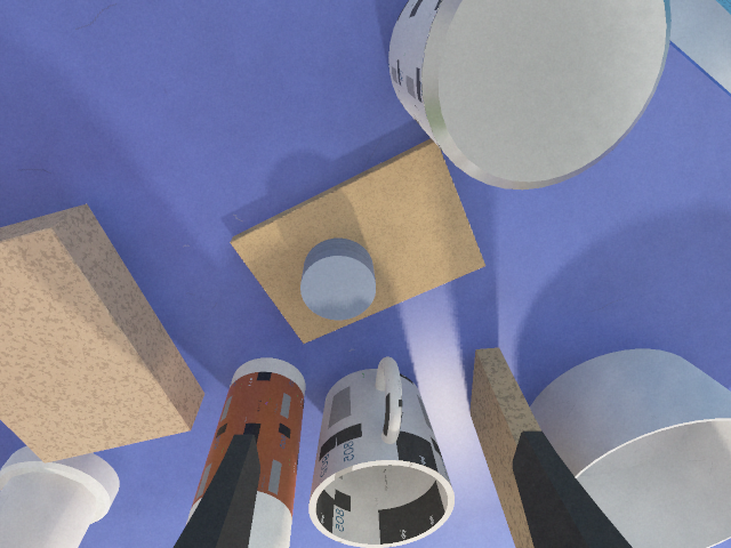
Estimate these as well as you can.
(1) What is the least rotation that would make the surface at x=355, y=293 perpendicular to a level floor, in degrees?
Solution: 90
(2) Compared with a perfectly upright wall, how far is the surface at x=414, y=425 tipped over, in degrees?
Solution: 5
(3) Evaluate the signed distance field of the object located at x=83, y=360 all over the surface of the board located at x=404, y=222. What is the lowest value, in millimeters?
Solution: 72
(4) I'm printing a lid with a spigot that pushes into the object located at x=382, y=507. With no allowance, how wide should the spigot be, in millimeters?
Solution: 84
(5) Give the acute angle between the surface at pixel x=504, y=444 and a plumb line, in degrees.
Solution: 0
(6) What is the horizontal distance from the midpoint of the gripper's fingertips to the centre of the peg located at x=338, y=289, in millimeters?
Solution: 25
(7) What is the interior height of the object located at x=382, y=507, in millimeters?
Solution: 81
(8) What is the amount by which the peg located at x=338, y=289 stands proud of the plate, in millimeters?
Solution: 24
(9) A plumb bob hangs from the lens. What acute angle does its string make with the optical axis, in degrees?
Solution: 30
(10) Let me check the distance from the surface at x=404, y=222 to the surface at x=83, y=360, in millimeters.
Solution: 214
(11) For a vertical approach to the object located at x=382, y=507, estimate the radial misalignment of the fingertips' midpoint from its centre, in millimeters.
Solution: 150
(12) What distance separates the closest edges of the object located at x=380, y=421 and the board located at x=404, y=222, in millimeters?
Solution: 30
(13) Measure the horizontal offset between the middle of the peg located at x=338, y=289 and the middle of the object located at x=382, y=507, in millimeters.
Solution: 133
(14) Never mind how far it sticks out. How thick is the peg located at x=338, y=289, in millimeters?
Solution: 44
